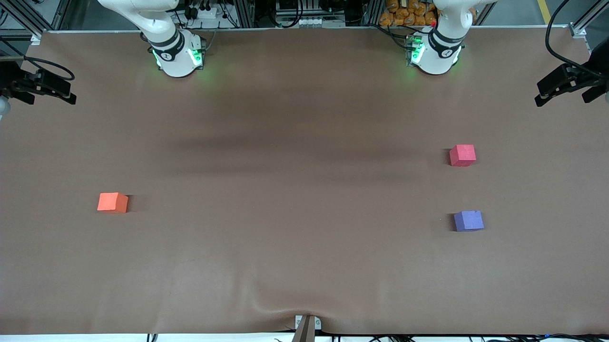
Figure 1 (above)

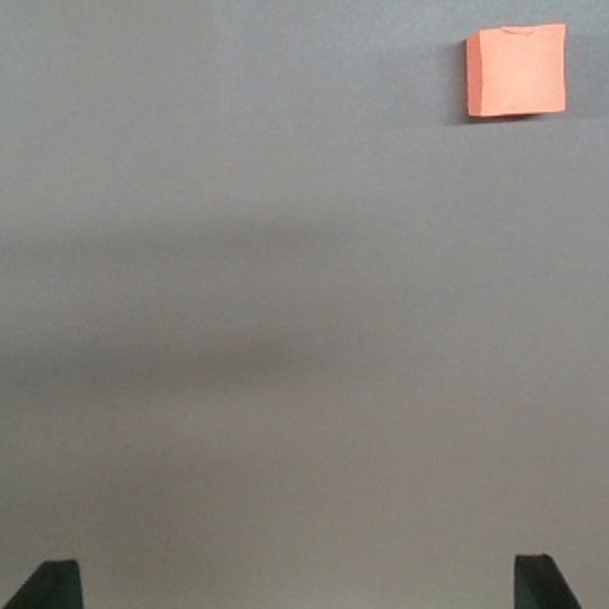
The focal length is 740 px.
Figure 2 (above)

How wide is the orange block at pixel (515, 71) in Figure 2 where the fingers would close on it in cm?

7.4cm

